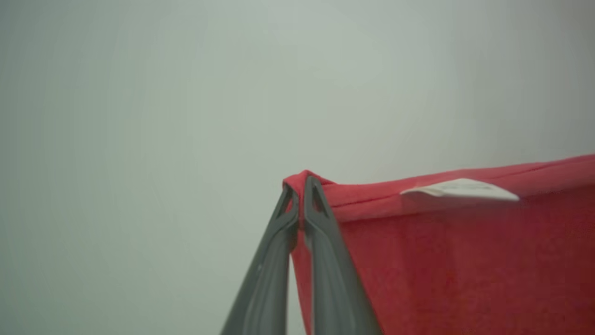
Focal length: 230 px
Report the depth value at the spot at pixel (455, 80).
0.694 metres
